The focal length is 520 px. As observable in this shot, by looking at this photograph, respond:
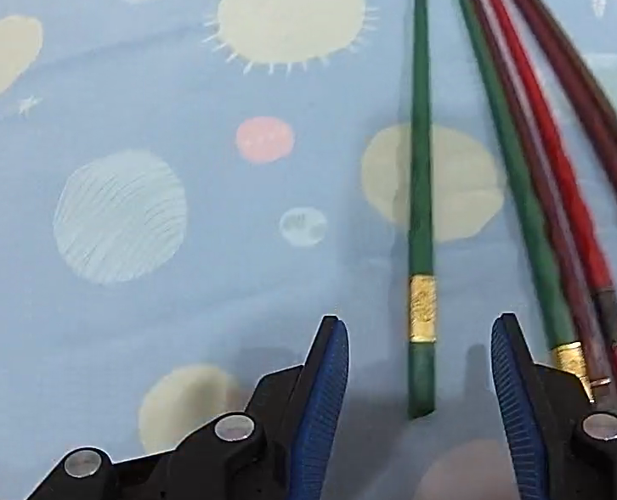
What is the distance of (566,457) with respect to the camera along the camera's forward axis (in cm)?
7.1

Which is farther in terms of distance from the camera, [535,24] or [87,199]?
[535,24]

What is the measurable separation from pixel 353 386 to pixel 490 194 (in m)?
0.08

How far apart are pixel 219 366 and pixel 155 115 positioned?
0.09 m

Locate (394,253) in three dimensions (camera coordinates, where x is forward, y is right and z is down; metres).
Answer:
(0.158, 0.026, 0.001)

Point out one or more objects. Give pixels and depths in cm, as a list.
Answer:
- blue planet-patterned tablecloth (77, 117): 18.1 cm
- lone green chopstick (419, 151): 17.0 cm

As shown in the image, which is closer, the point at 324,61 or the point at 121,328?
the point at 121,328

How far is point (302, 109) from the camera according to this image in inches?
7.07

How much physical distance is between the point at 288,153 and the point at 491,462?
4.53 inches

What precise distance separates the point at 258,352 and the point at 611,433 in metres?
0.10

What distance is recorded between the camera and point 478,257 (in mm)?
156

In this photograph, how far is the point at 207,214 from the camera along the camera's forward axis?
0.16m

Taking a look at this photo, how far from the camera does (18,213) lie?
166mm

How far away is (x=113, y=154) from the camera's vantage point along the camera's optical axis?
0.17 meters

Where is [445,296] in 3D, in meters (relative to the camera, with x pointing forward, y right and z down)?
(0.152, 0.040, 0.014)

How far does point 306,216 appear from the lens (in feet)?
0.54

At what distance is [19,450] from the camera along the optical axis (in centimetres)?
13.6
